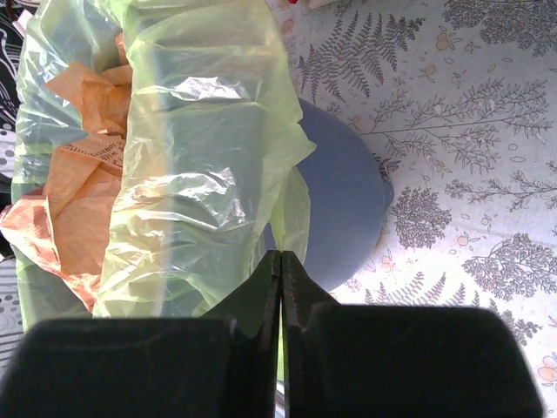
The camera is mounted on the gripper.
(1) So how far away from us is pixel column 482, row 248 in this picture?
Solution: Around 0.300 m.
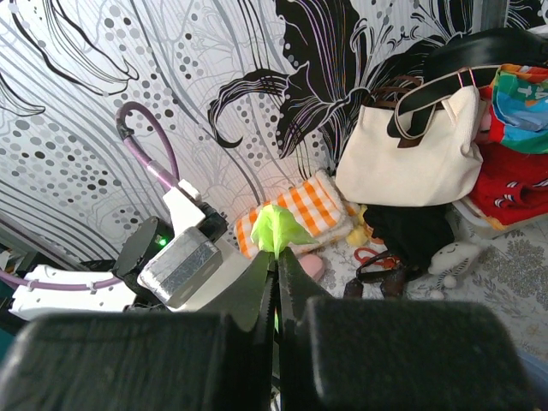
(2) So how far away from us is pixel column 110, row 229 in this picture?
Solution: Around 0.728 m.
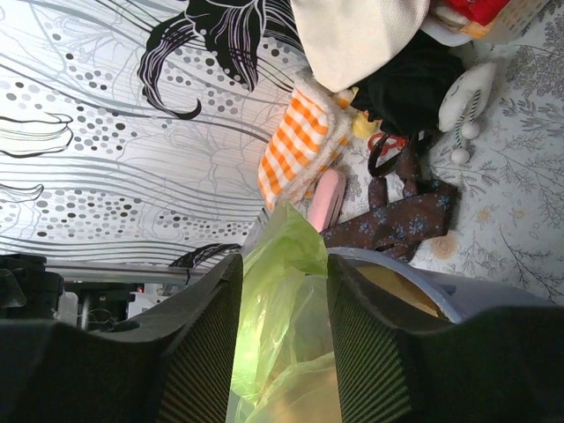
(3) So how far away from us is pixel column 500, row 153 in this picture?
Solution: Around 0.434 m.
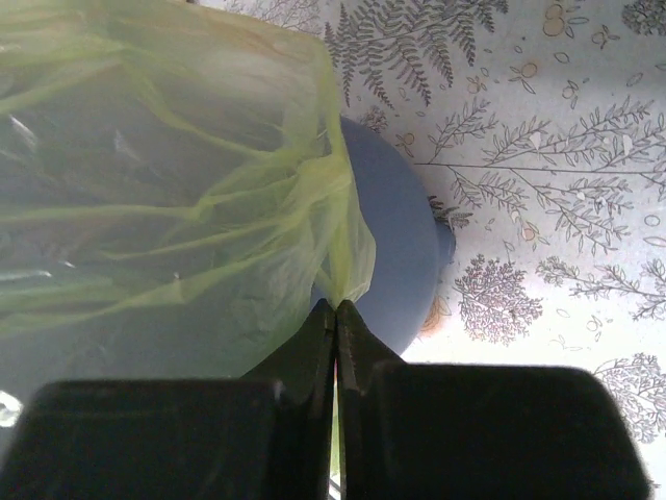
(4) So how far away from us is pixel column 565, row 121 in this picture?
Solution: Around 0.226 m.
